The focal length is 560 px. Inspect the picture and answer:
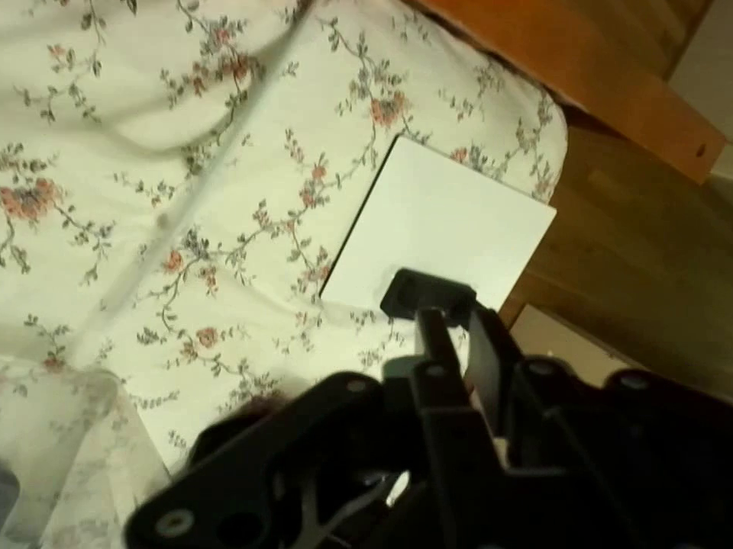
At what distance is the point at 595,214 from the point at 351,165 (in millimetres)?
1828

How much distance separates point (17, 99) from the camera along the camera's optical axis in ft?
1.318

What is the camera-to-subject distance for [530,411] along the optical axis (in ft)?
0.400

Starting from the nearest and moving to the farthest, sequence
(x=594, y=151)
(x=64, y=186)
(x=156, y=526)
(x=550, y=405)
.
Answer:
(x=156, y=526) < (x=550, y=405) < (x=64, y=186) < (x=594, y=151)

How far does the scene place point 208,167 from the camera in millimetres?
495

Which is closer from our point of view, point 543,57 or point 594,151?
point 543,57

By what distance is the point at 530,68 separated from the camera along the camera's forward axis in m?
0.517

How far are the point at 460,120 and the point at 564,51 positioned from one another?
0.133 meters

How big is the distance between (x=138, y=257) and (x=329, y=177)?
19.7 cm

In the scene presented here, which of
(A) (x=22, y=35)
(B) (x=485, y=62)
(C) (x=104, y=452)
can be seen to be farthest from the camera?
(B) (x=485, y=62)

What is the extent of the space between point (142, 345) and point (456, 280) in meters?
0.387

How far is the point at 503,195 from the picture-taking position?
2.331 ft

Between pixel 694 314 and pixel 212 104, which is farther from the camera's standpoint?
pixel 694 314

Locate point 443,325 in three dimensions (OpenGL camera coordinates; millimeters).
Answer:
(21, -14, -154)

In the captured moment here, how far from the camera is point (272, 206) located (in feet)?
1.784

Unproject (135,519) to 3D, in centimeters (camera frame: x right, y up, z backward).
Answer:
(-3.4, -3.7, -8.3)

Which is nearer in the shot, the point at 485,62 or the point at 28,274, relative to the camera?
the point at 28,274

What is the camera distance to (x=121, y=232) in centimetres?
48.4

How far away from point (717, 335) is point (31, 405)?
3.461 m

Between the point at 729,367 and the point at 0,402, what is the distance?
3.861 meters

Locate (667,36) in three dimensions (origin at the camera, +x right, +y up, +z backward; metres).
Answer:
(1.191, 0.942, -2.236)

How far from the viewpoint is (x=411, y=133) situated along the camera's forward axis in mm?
600

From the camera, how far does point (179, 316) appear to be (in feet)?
1.810
